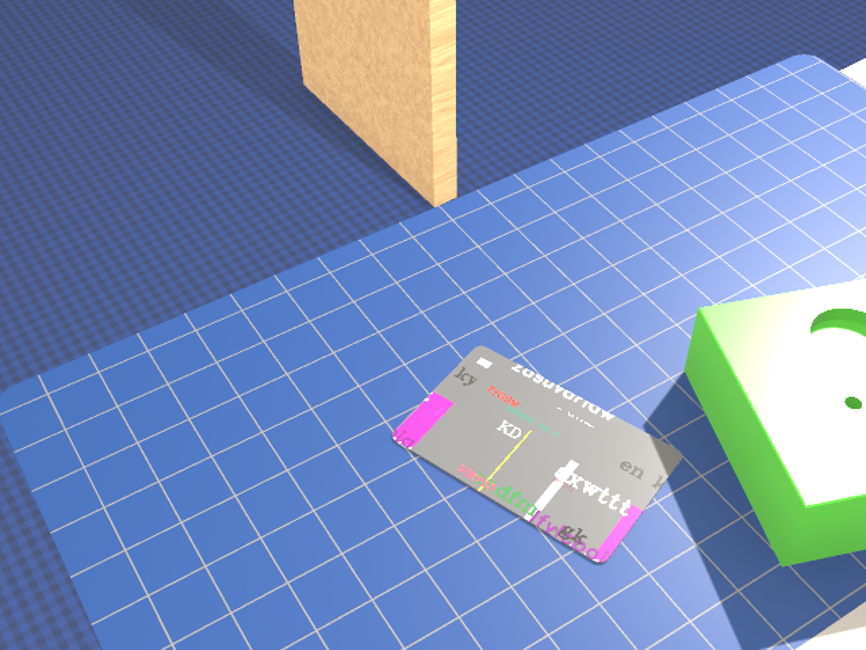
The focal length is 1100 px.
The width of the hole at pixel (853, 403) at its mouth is 0.5 centimetres.
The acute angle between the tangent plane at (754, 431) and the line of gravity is 0°.
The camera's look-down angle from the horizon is 47°.
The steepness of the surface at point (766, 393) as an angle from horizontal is 0°.
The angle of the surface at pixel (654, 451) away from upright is 90°.
